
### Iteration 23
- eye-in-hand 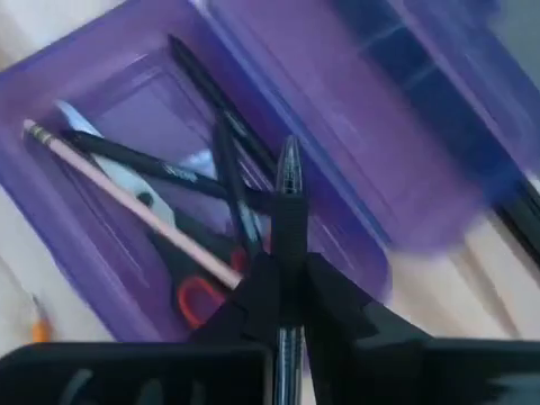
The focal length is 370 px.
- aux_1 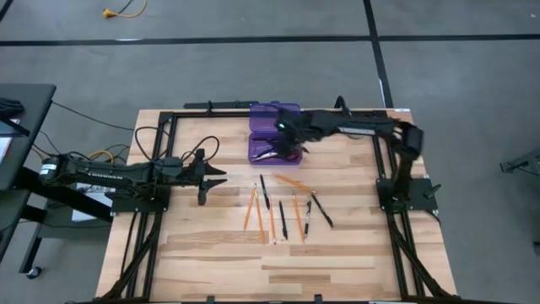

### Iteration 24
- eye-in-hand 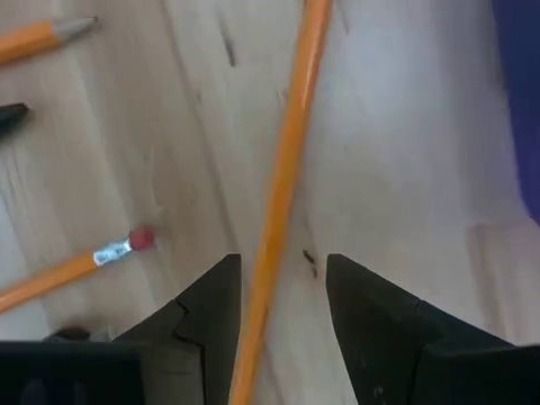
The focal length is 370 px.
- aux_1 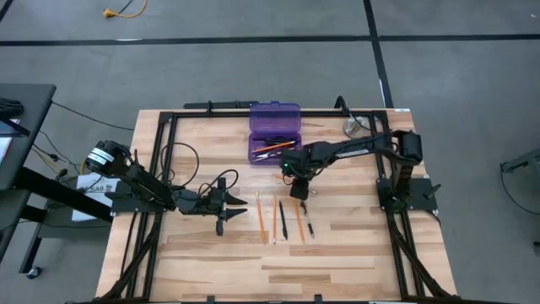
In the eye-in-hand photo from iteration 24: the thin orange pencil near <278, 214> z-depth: 12.2 cm.
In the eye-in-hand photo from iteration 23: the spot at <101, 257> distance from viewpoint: 20.6 cm.
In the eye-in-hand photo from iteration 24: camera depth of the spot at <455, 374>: 5.2 cm.
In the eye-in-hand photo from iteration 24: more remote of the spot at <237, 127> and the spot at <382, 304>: The spot at <237, 127>.
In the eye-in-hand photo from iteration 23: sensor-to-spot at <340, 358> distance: 6.3 cm.
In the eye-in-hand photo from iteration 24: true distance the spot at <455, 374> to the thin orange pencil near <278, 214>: 7.6 cm.
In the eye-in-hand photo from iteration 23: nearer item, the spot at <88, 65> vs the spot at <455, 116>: The spot at <88, 65>.
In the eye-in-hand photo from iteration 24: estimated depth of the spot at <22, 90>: 12.1 cm.
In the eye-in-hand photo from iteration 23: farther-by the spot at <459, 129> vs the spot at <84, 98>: 3.7 cm.
